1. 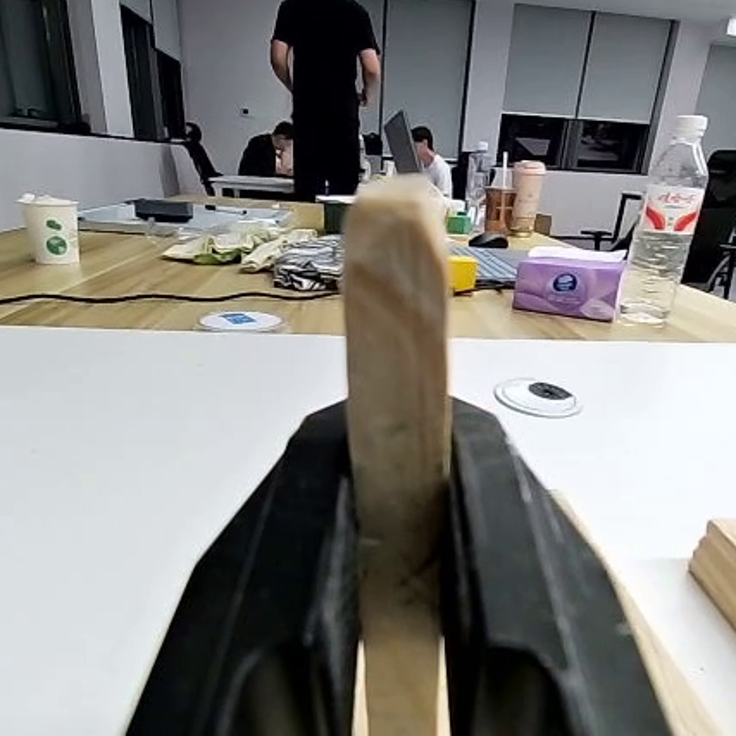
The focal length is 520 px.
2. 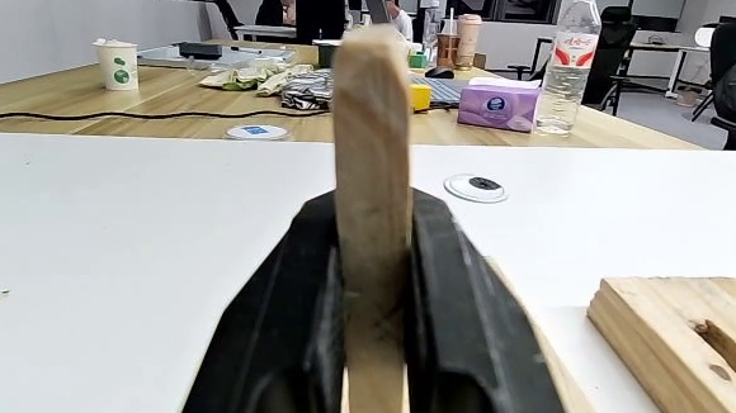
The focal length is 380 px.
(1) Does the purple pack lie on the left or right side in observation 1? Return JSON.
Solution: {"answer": "right"}
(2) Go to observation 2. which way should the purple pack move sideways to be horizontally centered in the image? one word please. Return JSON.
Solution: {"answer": "left"}
